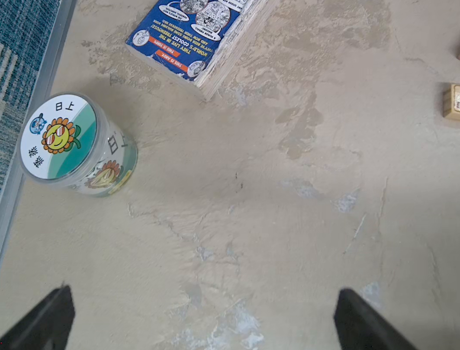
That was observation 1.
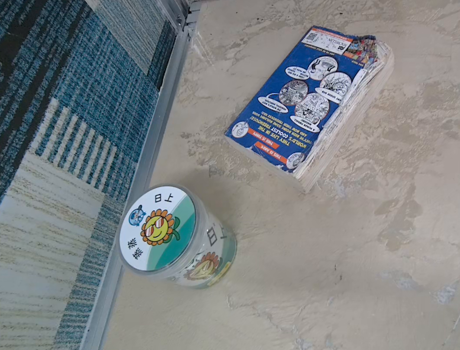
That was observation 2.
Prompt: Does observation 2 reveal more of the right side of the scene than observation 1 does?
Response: no

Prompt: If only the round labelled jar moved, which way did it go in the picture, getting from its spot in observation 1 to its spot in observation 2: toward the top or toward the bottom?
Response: toward the bottom

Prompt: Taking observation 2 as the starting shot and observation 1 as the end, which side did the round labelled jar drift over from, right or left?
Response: right

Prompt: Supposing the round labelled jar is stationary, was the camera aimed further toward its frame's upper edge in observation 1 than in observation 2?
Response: no

